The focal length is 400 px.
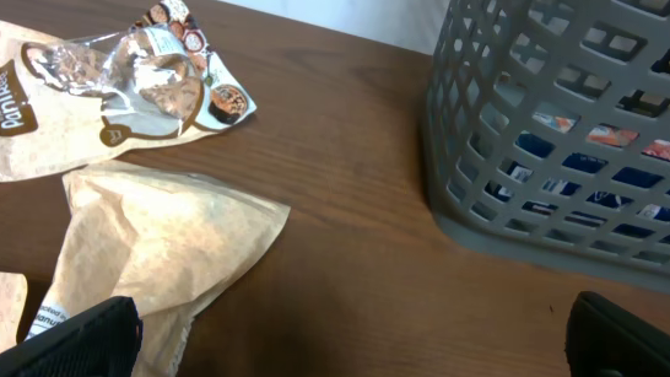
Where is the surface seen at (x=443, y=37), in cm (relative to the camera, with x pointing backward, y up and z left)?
(-36.0, 13.7, -9.9)

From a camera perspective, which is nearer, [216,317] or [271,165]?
[216,317]

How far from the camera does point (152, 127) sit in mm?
330

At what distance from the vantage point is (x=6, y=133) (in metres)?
0.29

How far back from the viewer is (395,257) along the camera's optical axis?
311 mm

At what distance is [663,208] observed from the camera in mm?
282

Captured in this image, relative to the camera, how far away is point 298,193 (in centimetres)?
33.2

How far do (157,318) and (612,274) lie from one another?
13.96 inches

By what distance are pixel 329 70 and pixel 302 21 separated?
12.5 cm

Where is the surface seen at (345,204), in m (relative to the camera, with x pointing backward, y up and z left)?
(-0.336, -0.013, -0.009)

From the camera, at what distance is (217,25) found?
1.624ft

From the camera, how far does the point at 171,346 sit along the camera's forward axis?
0.22 meters

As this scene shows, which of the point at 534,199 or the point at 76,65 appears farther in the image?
the point at 76,65

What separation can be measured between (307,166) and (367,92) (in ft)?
0.51

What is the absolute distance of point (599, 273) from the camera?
0.34m

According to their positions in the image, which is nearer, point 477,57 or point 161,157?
point 477,57

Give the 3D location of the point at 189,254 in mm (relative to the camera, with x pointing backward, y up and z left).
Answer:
(-238, -40, 87)

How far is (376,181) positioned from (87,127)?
24.5 centimetres

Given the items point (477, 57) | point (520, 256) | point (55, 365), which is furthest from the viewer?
point (520, 256)

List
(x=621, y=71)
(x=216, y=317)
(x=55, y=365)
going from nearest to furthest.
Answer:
(x=55, y=365), (x=621, y=71), (x=216, y=317)

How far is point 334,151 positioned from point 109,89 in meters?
0.20

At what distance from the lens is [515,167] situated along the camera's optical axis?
0.894 feet

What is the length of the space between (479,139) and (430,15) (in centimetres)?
32.1
